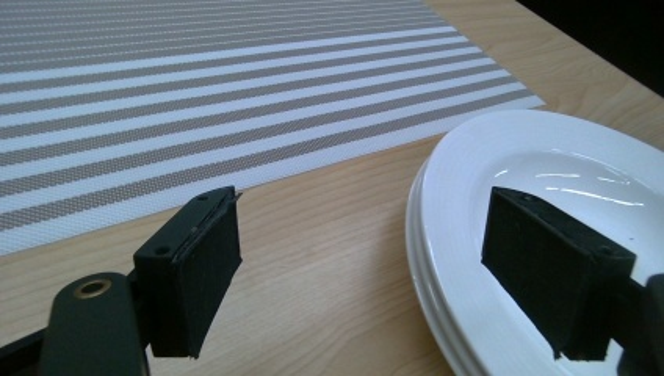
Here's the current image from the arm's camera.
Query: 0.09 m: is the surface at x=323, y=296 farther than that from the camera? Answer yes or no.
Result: yes
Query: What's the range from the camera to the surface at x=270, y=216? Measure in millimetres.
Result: ~202 mm
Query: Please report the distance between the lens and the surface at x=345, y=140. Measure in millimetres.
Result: ~253 mm
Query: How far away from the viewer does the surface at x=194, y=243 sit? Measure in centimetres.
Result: ~6.9 cm
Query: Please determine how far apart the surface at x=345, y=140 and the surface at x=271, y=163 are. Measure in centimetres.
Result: ~6.0 cm
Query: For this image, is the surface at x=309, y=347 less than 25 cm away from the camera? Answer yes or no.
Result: yes
